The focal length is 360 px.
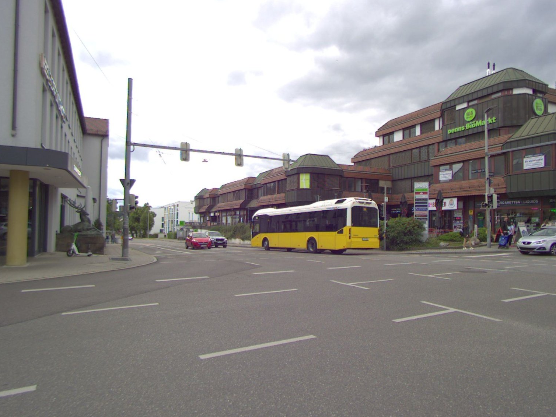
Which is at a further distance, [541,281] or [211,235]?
[211,235]

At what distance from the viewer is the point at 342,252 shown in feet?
69.1

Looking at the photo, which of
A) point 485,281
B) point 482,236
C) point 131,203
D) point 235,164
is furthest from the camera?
point 482,236

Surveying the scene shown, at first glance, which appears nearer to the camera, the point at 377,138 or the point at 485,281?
the point at 485,281

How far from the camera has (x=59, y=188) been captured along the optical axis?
19967mm

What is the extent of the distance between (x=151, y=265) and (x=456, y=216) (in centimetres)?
2948

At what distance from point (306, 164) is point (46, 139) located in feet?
98.4

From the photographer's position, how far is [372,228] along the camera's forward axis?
21.8 m

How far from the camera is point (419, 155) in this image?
46479 millimetres

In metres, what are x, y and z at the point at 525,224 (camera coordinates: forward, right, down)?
(29.09, 19.26, 1.17)

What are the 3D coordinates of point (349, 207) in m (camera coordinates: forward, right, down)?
(20.98, 4.06, -0.06)

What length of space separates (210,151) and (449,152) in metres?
24.6

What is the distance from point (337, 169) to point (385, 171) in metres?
8.43

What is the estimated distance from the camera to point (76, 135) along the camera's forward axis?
30.6 metres

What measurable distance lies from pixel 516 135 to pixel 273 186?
32.0m

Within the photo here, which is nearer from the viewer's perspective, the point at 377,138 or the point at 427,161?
the point at 427,161

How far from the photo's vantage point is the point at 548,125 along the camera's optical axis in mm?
27026

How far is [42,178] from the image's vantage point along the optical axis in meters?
15.1

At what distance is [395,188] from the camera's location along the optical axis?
48009 millimetres

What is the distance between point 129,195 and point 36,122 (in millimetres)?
6035

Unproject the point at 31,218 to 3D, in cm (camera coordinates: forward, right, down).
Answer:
(1464, -1020, 42)

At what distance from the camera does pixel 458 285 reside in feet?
27.7

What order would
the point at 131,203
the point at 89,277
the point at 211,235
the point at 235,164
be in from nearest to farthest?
1. the point at 89,277
2. the point at 131,203
3. the point at 235,164
4. the point at 211,235
